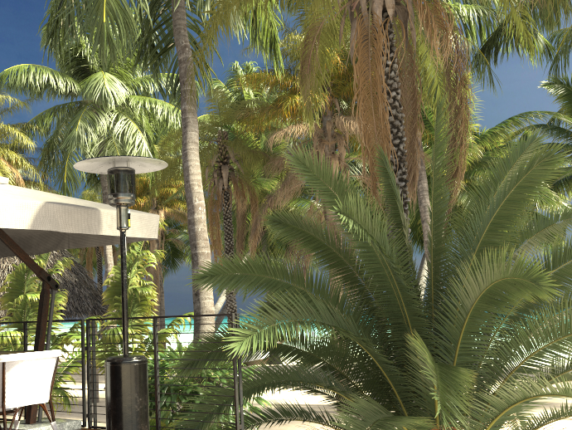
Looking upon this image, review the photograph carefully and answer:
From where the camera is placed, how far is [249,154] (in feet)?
71.6

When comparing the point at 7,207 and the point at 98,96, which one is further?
the point at 98,96

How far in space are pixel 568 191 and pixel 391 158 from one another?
77.3 feet

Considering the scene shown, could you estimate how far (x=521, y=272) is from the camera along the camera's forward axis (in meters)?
5.40

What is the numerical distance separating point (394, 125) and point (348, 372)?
3725mm

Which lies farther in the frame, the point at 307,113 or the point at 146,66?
the point at 146,66

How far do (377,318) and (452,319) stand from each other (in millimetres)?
1235

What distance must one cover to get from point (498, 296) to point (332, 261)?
2.38m

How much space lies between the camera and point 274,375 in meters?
6.67

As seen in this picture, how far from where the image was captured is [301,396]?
24.9 m

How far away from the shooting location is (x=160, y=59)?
17.3 meters

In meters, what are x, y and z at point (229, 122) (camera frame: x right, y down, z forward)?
(-1.87, -3.03, 24.08)

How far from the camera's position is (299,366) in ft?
22.7

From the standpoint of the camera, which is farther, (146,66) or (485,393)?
(146,66)

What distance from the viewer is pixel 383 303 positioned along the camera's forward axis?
7.28m

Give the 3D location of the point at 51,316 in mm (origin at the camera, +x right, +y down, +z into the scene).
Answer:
(-2188, 949, 6760)

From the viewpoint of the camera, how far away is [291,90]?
71.9 feet

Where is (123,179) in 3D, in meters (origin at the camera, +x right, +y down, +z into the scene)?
(-1.21, -0.26, 5.41)

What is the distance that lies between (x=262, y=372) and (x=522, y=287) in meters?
2.44

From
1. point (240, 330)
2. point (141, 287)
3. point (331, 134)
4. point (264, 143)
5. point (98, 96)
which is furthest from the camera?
point (264, 143)

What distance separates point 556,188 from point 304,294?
80.3 ft

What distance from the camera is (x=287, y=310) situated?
20.3 feet

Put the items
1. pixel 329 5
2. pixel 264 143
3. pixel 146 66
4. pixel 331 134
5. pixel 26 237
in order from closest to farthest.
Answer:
pixel 26 237, pixel 329 5, pixel 146 66, pixel 331 134, pixel 264 143
